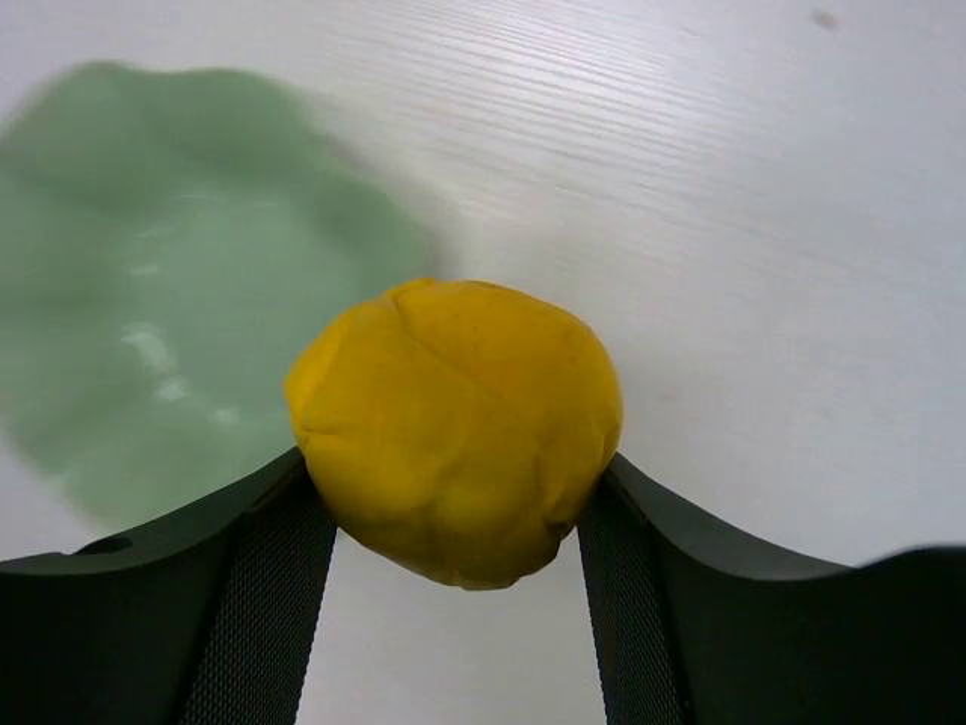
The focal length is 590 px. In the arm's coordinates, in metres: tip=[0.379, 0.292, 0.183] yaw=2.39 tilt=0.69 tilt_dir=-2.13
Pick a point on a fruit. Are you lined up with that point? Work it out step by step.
Fruit: pixel (456, 428)
Spot straight below the gripper: (458, 437)
Error right in the picture ≈ 0.009 m
Error up in the picture ≈ 0.017 m
Picture right, in the arm's axes = (cos(yaw), sin(yaw)) = (cos(2.39), sin(2.39)) = (-0.731, 0.683)
Picture up, in the arm's axes = (-sin(yaw), cos(yaw)) = (-0.683, -0.731)
Move = error right × picture right + error up × picture up = 0.009 × (-0.731, 0.683) + 0.017 × (-0.683, -0.731) = (-0.018, -0.006) m
Target = tip + move = (0.379, 0.292) + (-0.018, -0.006) = (0.361, 0.286) m
Distance to move = √((-0.018)² + (-0.006)²) = 0.019 m
Lined up (within 0.02 m)? 0.019 < 0.02, so yes
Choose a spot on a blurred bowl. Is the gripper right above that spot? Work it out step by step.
Blurred bowl: pixel (166, 287)
Spot straight below the gripper: (458, 437)
Error right in the picture ≈ -0.181 m
Error up in the picture ≈ 0.025 m
Picture right, in the arm's axes = (cos(yaw), sin(yaw)) = (cos(2.39), sin(2.39)) = (-0.731, 0.683)
Picture up, in the arm's axes = (-sin(yaw), cos(yaw)) = (-0.683, -0.731)
Move = error right × picture right + error up × picture up = -0.181 × (-0.731, 0.683) + 0.025 × (-0.683, -0.731) = (0.115, -0.142) m
Target = tip + move = (0.379, 0.292) + (0.115, -0.142) = (0.494, 0.150) m
Distance to move = √(0.115² + (-0.142)²) = 0.183 m
Lined up (within 0.02 m)? 0.183 ≥ 0.02, so no
